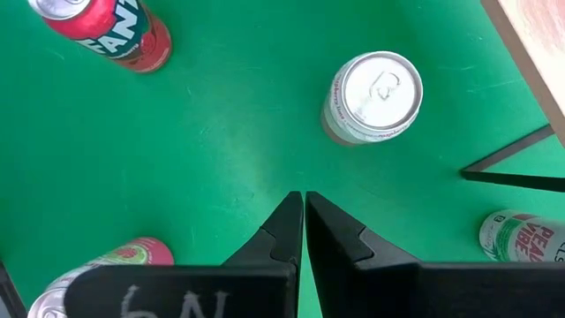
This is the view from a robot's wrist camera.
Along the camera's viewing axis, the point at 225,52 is 32 cm out.
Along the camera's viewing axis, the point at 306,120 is 32 cm out.
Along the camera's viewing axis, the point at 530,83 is 17 cm out.
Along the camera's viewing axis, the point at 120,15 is 23 cm out.
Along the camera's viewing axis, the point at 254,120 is 32 cm out.
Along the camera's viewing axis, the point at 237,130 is 32 cm out.
